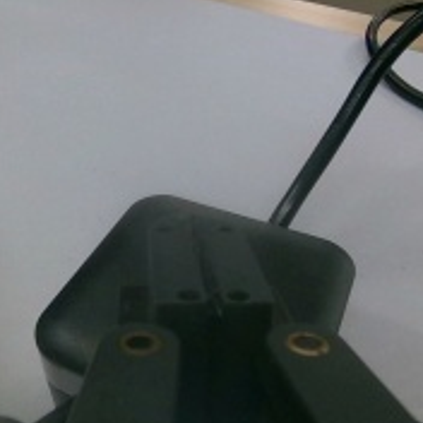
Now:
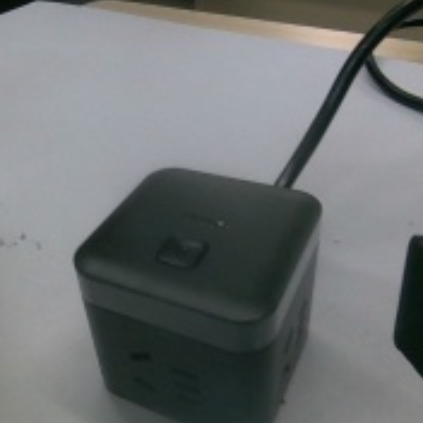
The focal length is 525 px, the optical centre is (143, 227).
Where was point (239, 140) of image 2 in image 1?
[229, 136]
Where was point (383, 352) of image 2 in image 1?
hidden
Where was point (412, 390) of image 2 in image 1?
out of view
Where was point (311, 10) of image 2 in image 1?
out of view
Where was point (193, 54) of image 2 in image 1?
[177, 26]
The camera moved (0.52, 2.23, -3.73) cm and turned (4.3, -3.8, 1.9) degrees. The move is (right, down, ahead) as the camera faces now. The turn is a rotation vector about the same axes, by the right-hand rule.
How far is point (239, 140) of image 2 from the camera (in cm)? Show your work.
Match in image 1: (229, 136)
Lens distortion: small
Corrected for the turn = (229, 136) rotated by (-4.3, 3.8, -1.9) degrees = (262, 172)
Parallax in y = 172 − 140 = 32 px
Pixels from centre = 172 − 227 = -55 px
Depth = (focal length × move down − pixels from centre × move ahead) / parallax = (525 × 2.23 − (-55) × (-3.73)) / 32 = (1170.75 − 205.15) / 32 = 965.6 / 32 = 30.2 cm
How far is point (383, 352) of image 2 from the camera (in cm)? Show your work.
Match in image 1: hidden, so can't triangulate
Depth ≈ 18.0 cm
